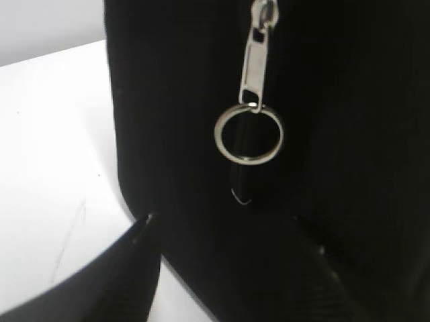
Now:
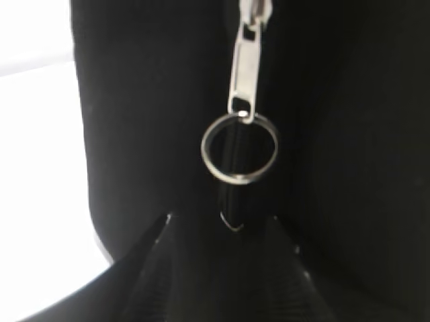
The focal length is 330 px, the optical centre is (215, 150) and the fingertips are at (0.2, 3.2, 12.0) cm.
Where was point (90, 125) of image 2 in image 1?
[119, 105]
